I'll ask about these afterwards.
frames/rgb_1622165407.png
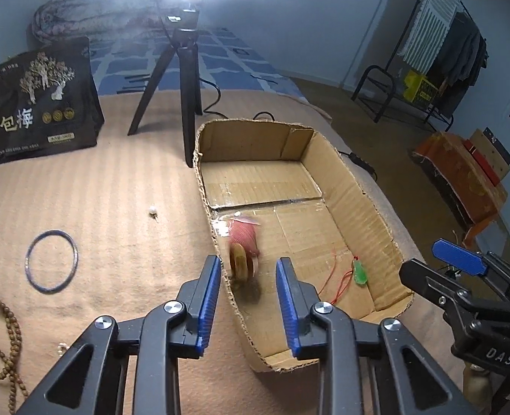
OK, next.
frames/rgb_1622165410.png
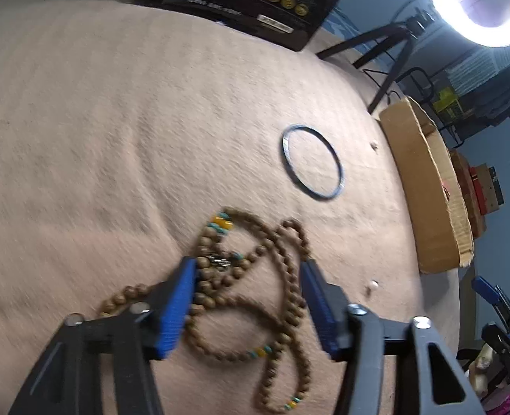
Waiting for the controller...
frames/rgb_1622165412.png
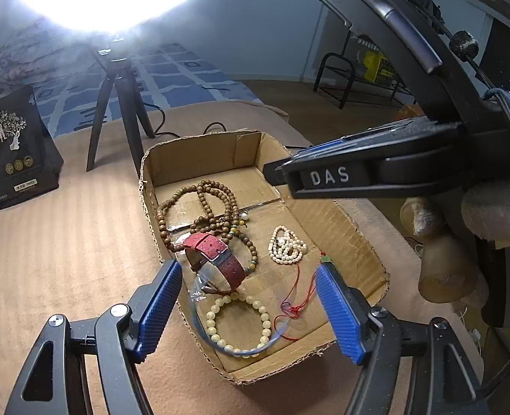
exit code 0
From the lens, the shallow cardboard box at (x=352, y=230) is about nine inches away.
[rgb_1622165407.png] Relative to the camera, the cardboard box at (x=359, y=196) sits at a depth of ten inches.
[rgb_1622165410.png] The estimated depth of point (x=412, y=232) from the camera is ten inches.
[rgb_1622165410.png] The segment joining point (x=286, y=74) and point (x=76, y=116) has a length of eight inches.
